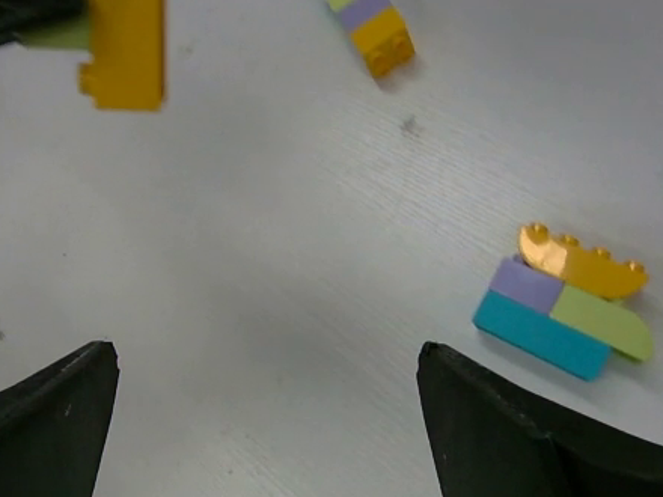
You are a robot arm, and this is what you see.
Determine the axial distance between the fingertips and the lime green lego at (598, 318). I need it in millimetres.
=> 88 millimetres
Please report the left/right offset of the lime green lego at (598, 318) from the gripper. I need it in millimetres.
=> Right: 160 millimetres
